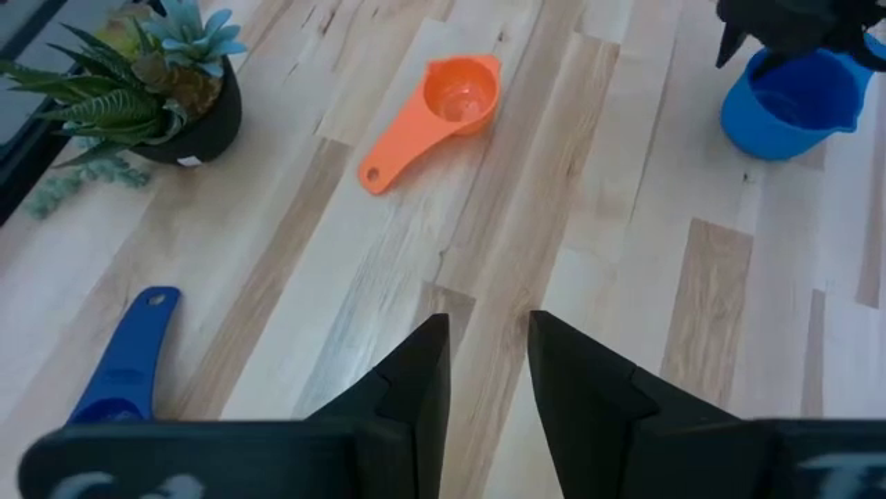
(1) Tallying items from right to left across the image, does the spiky green potted plant near (x=148, y=103) get tallied before the small orange plastic cup near (x=450, y=104)?
[a] no [b] yes
Solution: [a]
(2) If the small orange plastic cup near (x=450, y=104) were nudged slightly to the left from the camera's view, would the small orange plastic cup near (x=450, y=104) and the spiky green potted plant near (x=148, y=103) end up further apart or closer together?
[a] closer together [b] further apart
Solution: [a]
